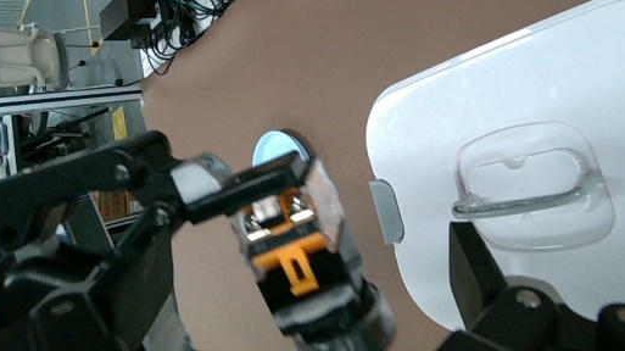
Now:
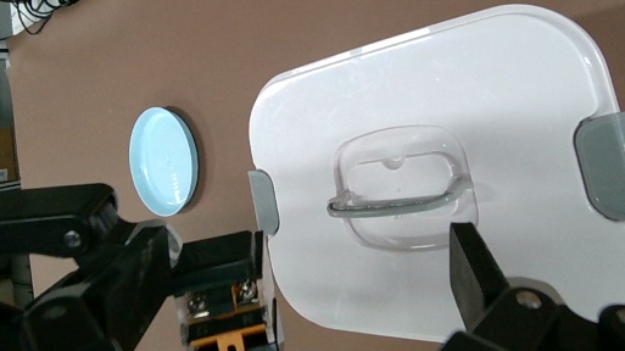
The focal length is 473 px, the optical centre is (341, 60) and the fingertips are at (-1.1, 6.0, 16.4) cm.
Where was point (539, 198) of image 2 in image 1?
out of view
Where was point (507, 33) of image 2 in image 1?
[624, 19]
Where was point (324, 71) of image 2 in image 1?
[434, 78]
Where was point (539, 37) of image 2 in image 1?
out of view
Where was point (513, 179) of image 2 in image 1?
out of view
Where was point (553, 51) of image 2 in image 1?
out of view
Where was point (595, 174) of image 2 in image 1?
out of view
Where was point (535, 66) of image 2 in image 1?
out of view
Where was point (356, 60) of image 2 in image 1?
[465, 64]
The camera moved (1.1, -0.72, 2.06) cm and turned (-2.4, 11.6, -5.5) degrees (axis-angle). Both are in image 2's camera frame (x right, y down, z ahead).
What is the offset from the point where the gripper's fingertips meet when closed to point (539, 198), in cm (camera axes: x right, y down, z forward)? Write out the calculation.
Match in image 1: out of view, so can't triangulate
Estimated depth: about 31.5 cm
Right of the camera = (x - centre x) * depth / focal length = (539 - 341) * 31.5 / 473 = 13.2 cm
Down from the camera = (y - centre y) * depth / focal length = (198 - 60) * 31.5 / 473 = 9.2 cm
From the fingertips = (right, down, depth) - fingertips = (13.2, 9.2, 31.5) - (-1.1, 6.0, 16.4) = (14.3, 3.2, 15.1) cm
Is that point where the fingertips would close? no
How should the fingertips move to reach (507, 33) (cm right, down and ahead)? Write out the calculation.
Match in image 1: (624, 19)
Lens distortion: small
Corrected for the turn = (624, 19) rotated by (2.4, -11.6, 5.5) degrees = (511, 24)
Disparity in y = 24 - 33 = -9 px, too small to triangulate
Estimated depth: about 32.3 cm
Right of the camera = (x - centre x) * depth / focal length = (507 - 341) * 32.3 / 473 = 11.3 cm
Down from the camera = (y - centre y) * depth / focal length = (33 - 60) * 32.3 / 473 = -1.8 cm
From the fingertips = (right, down, depth) - fingertips = (11.3, -1.8, 32.3) - (-1.1, 6.0, 16.4) = (12.4, -7.8, 15.9) cm
Is that point where the fingertips would close? no
